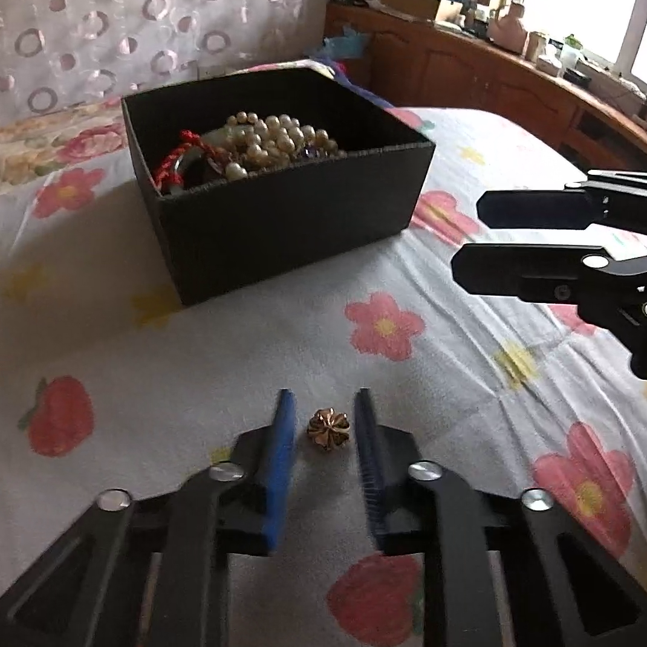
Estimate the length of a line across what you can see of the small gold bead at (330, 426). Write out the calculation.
Real size ≈ 1.4 cm
Edge pixels: (320, 448), (337, 411)
Size in pixels = √((337 - 320)² + (448 - 411)²) = 41 px
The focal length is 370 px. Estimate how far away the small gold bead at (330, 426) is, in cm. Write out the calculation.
Depth = focal length × real size / size in pixels = 370 × 1.4 / 41 = 12.6 cm
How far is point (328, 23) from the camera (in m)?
1.683
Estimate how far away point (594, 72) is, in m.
0.998
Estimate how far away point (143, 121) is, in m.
0.182
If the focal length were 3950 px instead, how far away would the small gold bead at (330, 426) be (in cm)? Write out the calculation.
Depth = focal length × real size / size in pixels = 3950 × 1.4 / 41 = 134.9 cm
